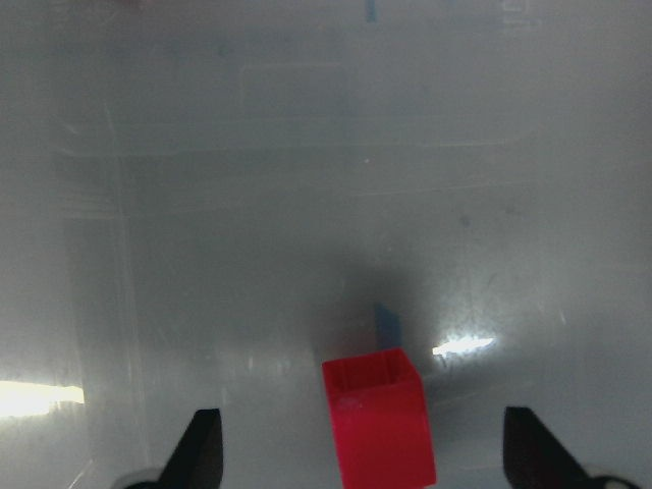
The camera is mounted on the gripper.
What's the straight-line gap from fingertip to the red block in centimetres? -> 0.9 cm.
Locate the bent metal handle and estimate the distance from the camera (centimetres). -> I don't see a bent metal handle.
